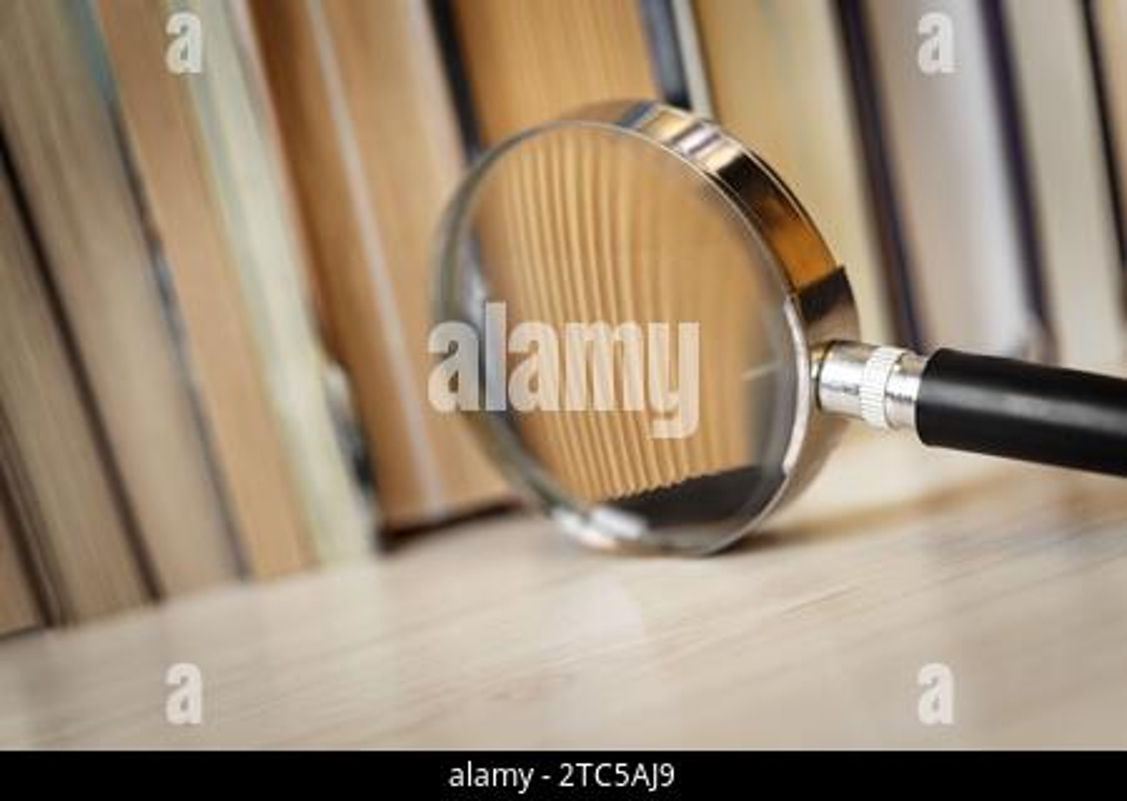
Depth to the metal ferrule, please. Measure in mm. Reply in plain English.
Roughly 315 mm from the viewpoint.
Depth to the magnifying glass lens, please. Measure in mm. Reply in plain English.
Roughly 339 mm from the viewpoint.
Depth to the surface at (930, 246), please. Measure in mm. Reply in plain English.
Roughly 368 mm from the viewpoint.
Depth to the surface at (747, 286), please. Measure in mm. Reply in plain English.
Roughly 324 mm from the viewpoint.
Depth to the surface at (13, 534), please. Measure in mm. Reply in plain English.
Roughly 352 mm from the viewpoint.
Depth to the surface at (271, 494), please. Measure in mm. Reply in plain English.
Roughly 365 mm from the viewpoint.
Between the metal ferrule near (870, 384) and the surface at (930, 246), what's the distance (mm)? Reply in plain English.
I get 61 mm.
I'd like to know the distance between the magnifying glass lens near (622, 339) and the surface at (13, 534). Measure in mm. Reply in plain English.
112 mm or so.
